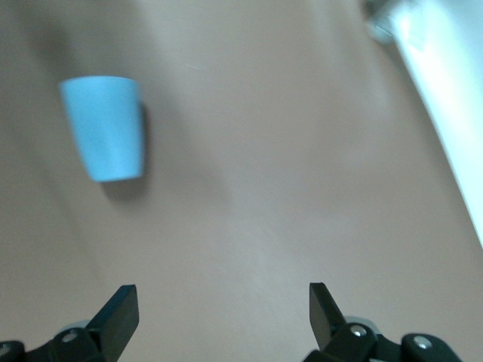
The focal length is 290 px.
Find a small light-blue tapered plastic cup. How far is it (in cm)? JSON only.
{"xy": [101, 103], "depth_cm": 30.6}
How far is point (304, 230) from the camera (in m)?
0.390
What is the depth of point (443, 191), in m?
0.416
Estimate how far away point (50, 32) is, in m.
0.343
